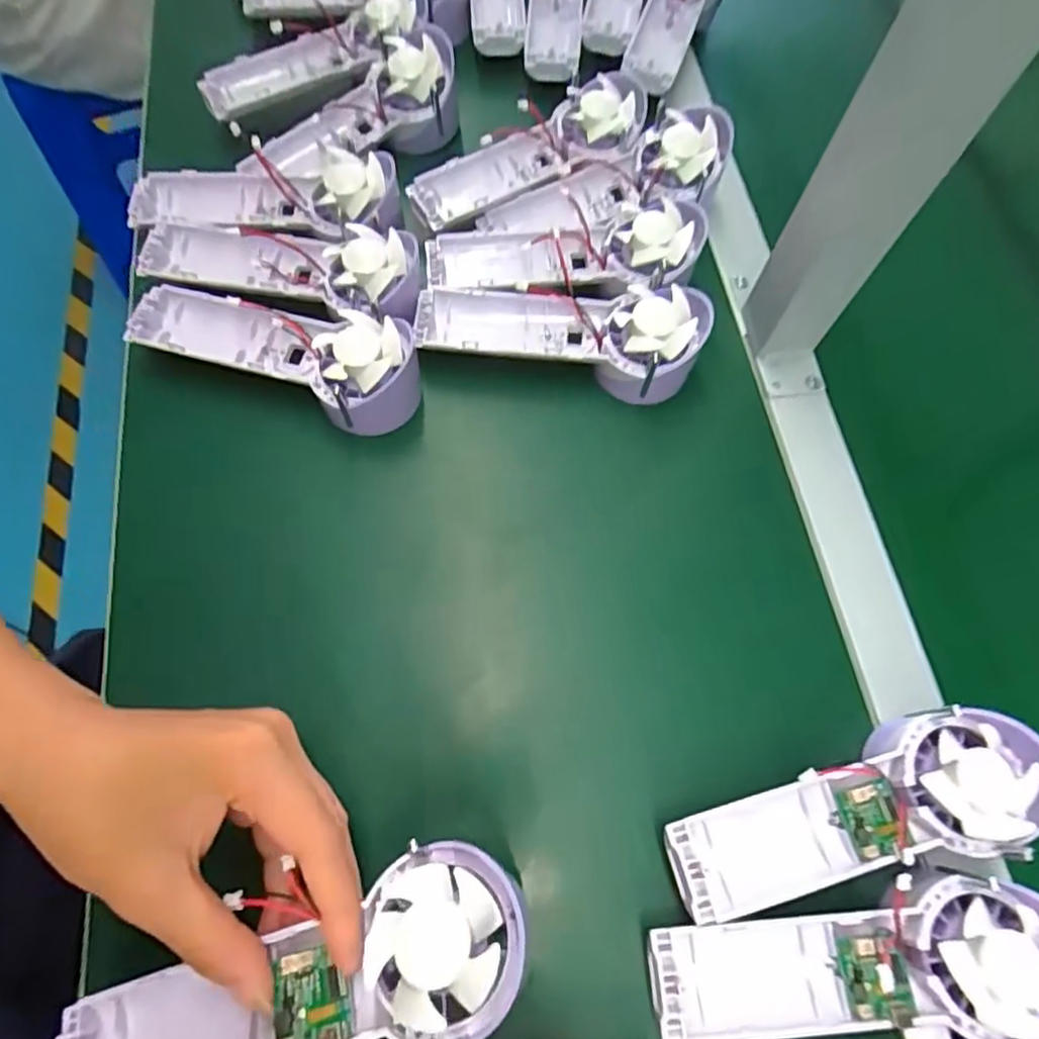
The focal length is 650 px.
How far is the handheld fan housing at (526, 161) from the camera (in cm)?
45.3
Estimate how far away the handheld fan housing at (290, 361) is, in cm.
39.3
